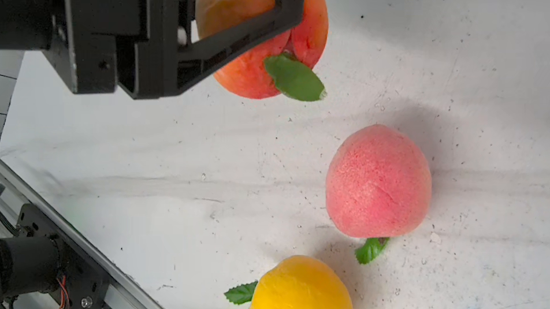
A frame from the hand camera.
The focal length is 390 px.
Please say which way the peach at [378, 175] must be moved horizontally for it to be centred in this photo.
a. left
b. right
a

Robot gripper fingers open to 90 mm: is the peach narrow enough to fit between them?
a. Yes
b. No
a

